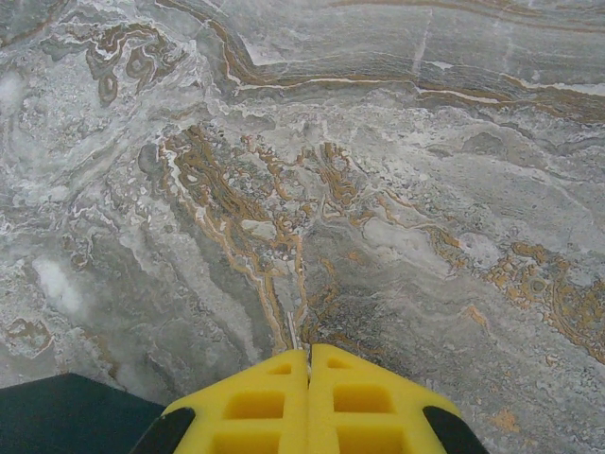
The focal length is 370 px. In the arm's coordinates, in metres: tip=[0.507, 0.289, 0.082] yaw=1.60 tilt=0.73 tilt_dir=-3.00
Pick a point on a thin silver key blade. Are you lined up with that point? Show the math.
Thin silver key blade: at (291, 333)
Where the gripper would land if lowered straight down: (322, 353)
Gap right in the picture ≈ -0.013 m
Gap up in the picture ≈ 0.007 m
Picture right, in the arm's axes = (cos(yaw), sin(yaw)) = (cos(1.60), sin(1.60)) = (-0.029, 1.000)
Picture up, in the arm's axes = (-sin(yaw), cos(yaw)) = (-1.000, -0.029)
Move = gap right × picture right + gap up × picture up = -0.013 × (-0.029, 1.000) + 0.007 × (-1.000, -0.029) = (-0.007, -0.013) m
New position = tip + move = (0.507, 0.289) + (-0.007, -0.013) = (0.500, 0.276) m
Length of the move = √((-0.007)² + (-0.013)²) = 0.015 m
Lined up (within 0.02 m)? 0.015 < 0.02, so yes
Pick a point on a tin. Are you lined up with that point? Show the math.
Tin: at (66, 411)
Where the gripper would land if lowered straight down: (322, 353)
Gap right in the picture ≈ -0.094 m
Gap up in the picture ≈ -0.020 m
Picture right, in the arm's axes = (cos(yaw), sin(yaw)) = (cos(1.60), sin(1.60)) = (-0.029, 1.000)
Picture up, in the arm's axes = (-sin(yaw), cos(yaw)) = (-1.000, -0.029)
Move = gap right × picture right + gap up × picture up = -0.094 × (-0.029, 1.000) + (-0.020) × (-1.000, -0.029) = (0.023, -0.093) m
New position = tip + move = (0.507, 0.289) + (0.023, -0.093) = (0.530, 0.196) m
Length of the move = √(0.023² + (-0.093)²) = 0.096 m
Lined up (within 0.02 m)? 0.096 ≥ 0.02, so no
